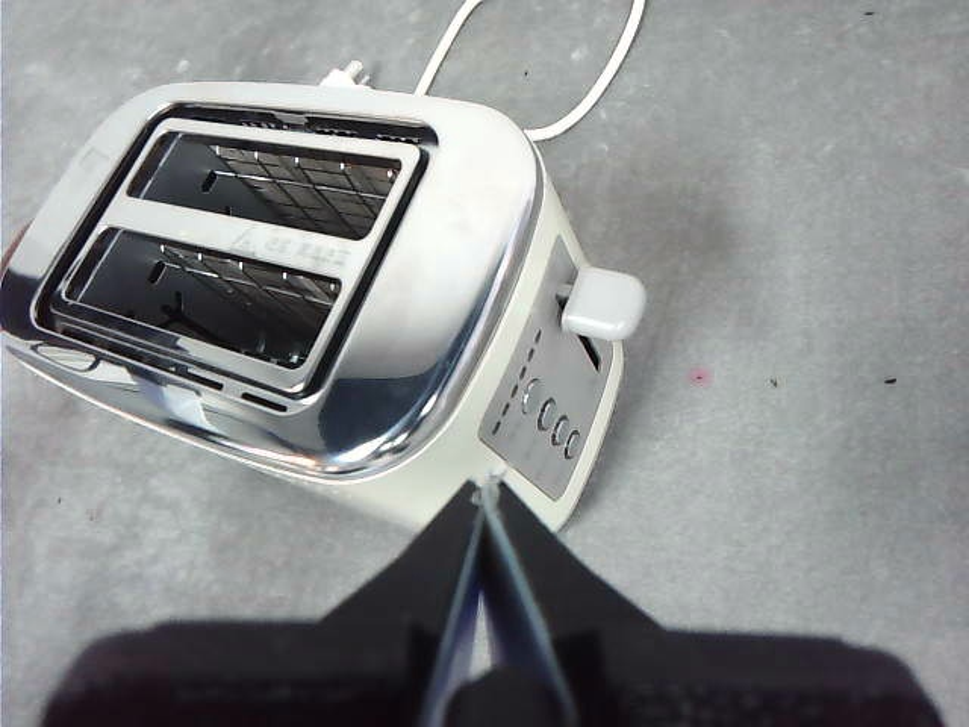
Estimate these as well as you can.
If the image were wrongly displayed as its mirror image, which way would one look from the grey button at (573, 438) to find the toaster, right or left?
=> right
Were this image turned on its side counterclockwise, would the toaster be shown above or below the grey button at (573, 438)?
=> below
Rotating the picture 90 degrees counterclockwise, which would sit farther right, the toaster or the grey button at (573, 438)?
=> the grey button
